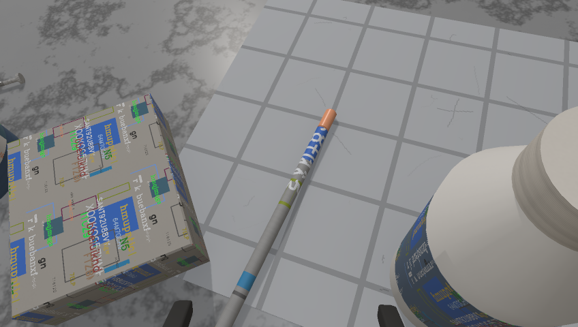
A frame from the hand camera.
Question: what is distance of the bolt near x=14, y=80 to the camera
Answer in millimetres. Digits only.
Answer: 255

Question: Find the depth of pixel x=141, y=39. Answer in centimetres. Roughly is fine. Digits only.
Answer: 27

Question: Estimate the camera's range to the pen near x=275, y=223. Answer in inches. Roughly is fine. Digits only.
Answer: 7

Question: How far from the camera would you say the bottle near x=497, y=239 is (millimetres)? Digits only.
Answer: 90

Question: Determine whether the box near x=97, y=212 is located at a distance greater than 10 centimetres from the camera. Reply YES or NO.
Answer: YES

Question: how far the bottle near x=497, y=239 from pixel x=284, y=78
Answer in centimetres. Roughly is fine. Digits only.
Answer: 18

